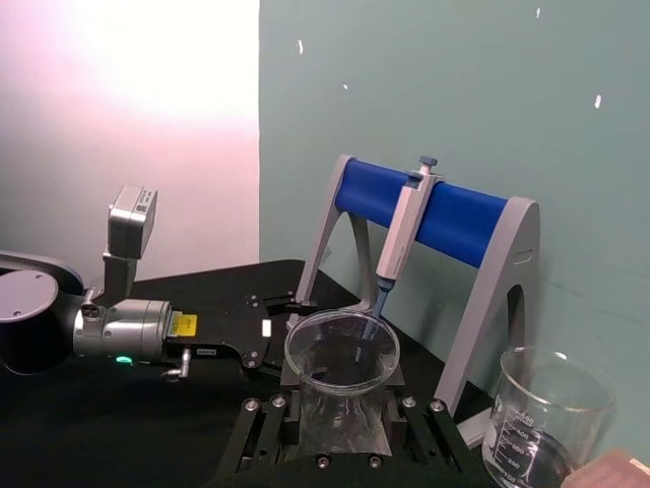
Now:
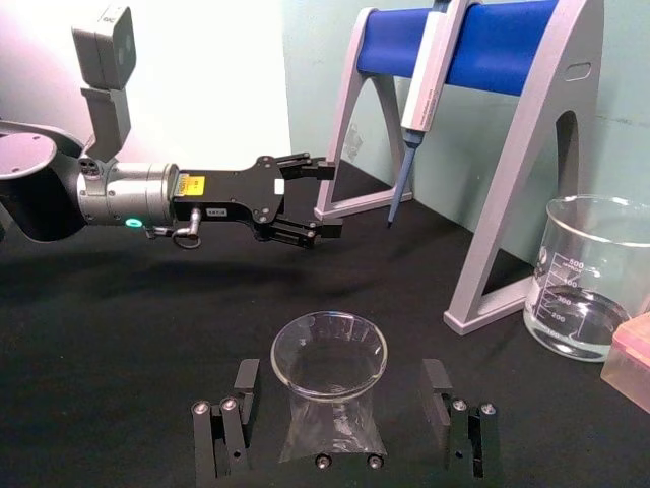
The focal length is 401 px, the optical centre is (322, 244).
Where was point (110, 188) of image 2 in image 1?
[106, 329]
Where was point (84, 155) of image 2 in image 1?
[89, 301]
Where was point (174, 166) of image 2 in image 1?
[169, 305]
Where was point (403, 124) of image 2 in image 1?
[378, 271]
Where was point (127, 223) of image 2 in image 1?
[117, 360]
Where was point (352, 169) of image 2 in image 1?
[323, 276]
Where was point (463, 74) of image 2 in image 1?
[430, 237]
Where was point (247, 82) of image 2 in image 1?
[223, 181]
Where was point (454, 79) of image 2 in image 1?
[422, 238]
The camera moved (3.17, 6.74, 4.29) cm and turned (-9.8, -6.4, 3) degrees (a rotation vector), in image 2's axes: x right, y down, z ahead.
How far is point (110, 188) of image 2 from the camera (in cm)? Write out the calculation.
In image 1: (106, 329)
Lens distortion: small
Without the rotation = (106, 329) rotated by (9.8, 6.4, -3) degrees = (167, 266)
Parallax in y = 266 - 188 = 78 px
Pixels from centre = 266 - 244 = 22 px
Depth = (focal length · move down - pixels from centre · move ahead) / parallax = (401 · 6.74 - 22 · 4.29) / 78 = (2702.74 - 94.38) / 78 = 2608.36 / 78 = 33.4 cm
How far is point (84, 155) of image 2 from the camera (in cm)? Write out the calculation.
In image 1: (89, 301)
Lens distortion: small
Without the rotation = (89, 301) rotated by (9.8, 6.4, -3) degrees = (149, 241)
Parallax in y = 241 - 155 = 86 px
Pixels from centre = 241 - 244 = -3 px
Depth = (focal length · move down - pixels from centre · move ahead) / parallax = (401 · 6.74 - (-3) · 4.29) / 86 = (2702.74 - (-12.87)) / 86 = 2715.61 / 86 = 31.6 cm
